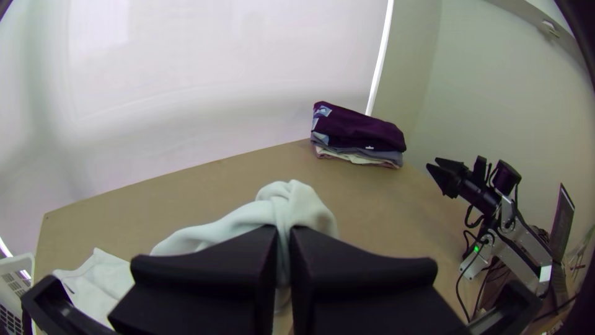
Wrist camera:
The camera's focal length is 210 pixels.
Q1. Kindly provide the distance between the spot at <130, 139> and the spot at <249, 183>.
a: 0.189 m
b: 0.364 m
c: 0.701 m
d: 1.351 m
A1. b

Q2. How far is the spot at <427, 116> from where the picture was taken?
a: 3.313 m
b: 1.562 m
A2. b

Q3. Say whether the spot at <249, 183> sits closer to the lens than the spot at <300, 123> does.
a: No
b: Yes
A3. b

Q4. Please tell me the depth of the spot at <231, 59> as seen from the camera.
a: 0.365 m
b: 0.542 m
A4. b

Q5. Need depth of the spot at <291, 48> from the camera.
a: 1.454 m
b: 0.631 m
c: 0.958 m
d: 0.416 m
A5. b

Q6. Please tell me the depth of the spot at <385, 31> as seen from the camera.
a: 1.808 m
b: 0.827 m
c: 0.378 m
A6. b

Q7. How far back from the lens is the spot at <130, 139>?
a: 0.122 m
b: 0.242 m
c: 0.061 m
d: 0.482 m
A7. d

